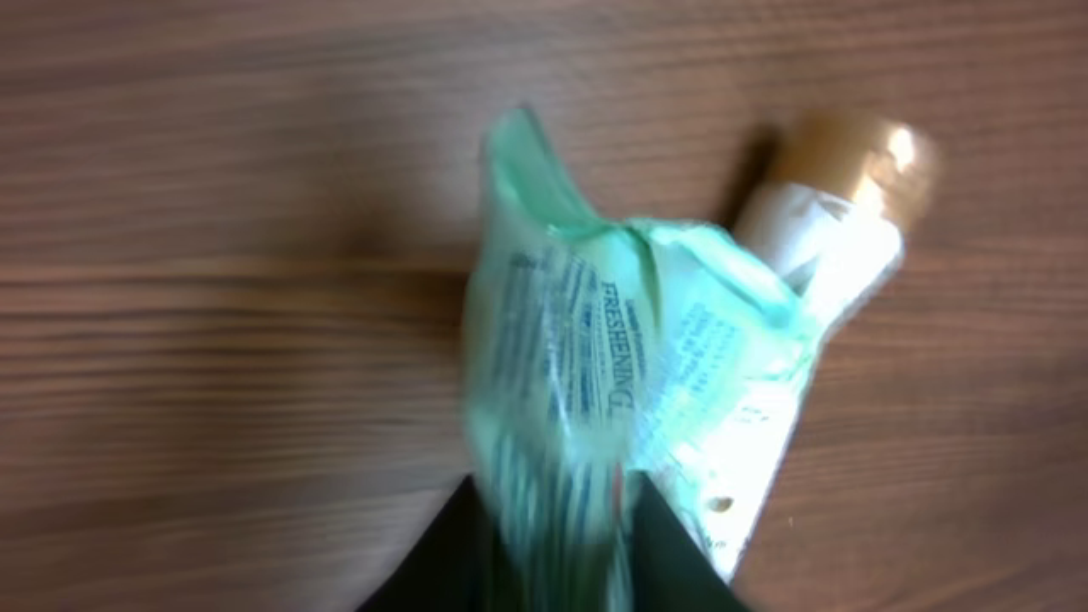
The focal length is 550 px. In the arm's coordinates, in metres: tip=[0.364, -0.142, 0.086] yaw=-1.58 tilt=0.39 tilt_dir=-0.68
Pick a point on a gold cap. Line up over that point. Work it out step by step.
Gold cap: pixel (855, 153)
Going straight down, the gripper lands at: (541, 503)
Offset right in the image ≈ 0.109 m
Offset up in the image ≈ 0.070 m
Image right, in the arm's axes = (cos(yaw), sin(yaw)) = (cos(-1.58), sin(-1.58)) = (-0.009, -1.000)
Image up, in the arm's axes = (-sin(yaw), cos(yaw)) = (1.000, -0.009)
Move = offset right × image right + offset up × image up = 0.109 × (-0.009, -1.000) + 0.070 × (1.000, -0.009) = (0.069, -0.110) m
New position = tip + move = (0.364, -0.142) + (0.069, -0.110) = (0.433, -0.252) m
Length of the move = √(0.069² + (-0.110)²) = 0.130 m
Lined up already (within 0.02 m)? 0.130 ≥ 0.02, so no
